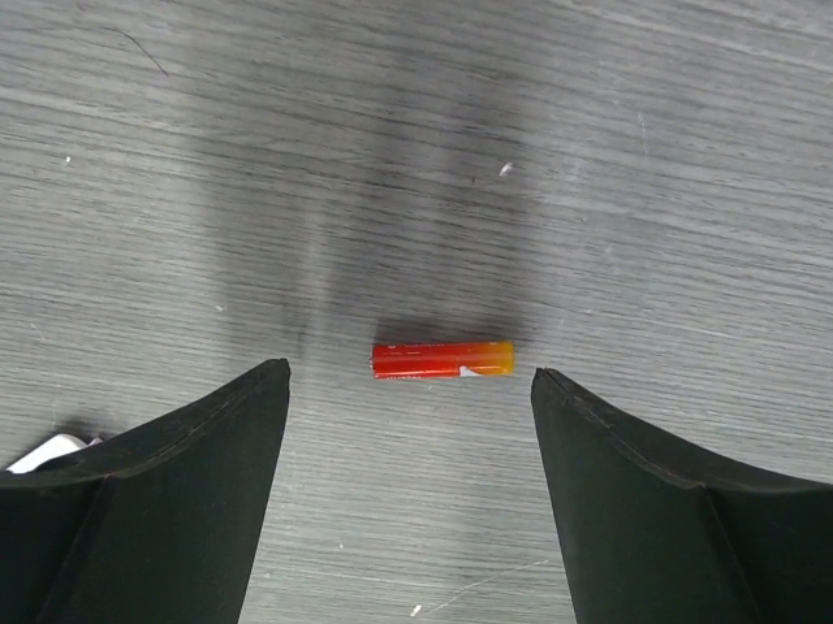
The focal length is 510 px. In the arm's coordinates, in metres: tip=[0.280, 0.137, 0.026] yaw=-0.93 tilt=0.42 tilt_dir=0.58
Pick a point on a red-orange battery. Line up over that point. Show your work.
Red-orange battery: pixel (470, 358)
Where the gripper would land: (408, 365)
Error right in the image ≈ 0.019 m
Error up in the image ≈ 0.002 m
Image right, in the arm's axes = (cos(yaw), sin(yaw)) = (cos(-0.93), sin(-0.93)) = (0.598, -0.802)
Image up, in the arm's axes = (-sin(yaw), cos(yaw)) = (0.802, 0.598)
Move = error right · image right + error up · image up = 0.019 · (0.598, -0.802) + 0.002 · (0.802, 0.598) = (0.013, -0.014) m
Goal = tip + move = (0.280, 0.137) + (0.013, -0.014) = (0.293, 0.123) m
Length of the move = √(0.013² + (-0.014)²) = 0.019 m
Lined up before moving (within 0.02 m)? 0.019 < 0.02, so yes
